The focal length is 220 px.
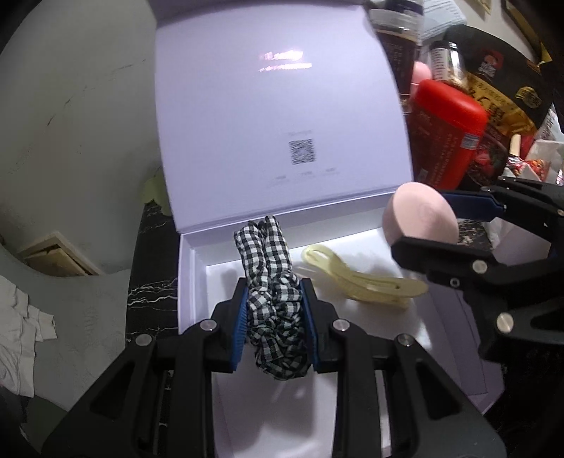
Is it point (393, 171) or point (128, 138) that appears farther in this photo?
point (128, 138)

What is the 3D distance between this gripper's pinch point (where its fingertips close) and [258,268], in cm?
2.5

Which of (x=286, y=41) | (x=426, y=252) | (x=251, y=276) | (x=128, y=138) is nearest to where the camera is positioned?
(x=426, y=252)

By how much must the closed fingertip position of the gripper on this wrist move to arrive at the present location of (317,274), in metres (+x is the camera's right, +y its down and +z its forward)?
(0.040, 0.010, 0.064)

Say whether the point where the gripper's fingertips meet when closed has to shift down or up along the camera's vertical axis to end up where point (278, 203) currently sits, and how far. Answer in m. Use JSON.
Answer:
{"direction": "up", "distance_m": 0.053}

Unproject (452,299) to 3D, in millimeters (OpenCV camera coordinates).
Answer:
(160, 67, 138)

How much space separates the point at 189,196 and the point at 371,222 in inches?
6.95

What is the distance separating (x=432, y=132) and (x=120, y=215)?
1.986ft

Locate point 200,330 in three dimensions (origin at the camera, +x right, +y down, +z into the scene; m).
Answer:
(-0.028, 0.039, 0.071)

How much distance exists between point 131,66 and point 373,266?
0.43 meters

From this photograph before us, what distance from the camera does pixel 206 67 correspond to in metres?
0.14

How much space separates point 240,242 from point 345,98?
0.15 meters

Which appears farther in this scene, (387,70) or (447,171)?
(447,171)

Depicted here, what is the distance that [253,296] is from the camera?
99 millimetres

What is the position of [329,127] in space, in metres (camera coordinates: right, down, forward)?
(0.044, -0.080, 0.160)

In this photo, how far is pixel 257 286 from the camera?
10.4 centimetres

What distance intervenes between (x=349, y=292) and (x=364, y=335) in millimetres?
111

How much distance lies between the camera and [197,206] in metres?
0.16

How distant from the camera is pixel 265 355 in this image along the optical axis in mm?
87

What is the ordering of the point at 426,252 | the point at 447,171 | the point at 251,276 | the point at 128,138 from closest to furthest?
the point at 426,252 < the point at 251,276 < the point at 447,171 < the point at 128,138

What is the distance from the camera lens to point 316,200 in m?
0.17

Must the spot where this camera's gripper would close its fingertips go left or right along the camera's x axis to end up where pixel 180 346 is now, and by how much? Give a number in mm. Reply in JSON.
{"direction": "left", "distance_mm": 33}

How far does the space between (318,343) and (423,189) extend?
0.340 ft

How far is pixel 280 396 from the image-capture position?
0.13 metres

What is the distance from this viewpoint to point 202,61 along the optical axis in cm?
13.6

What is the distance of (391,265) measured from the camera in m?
0.19

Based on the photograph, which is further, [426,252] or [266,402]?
[266,402]
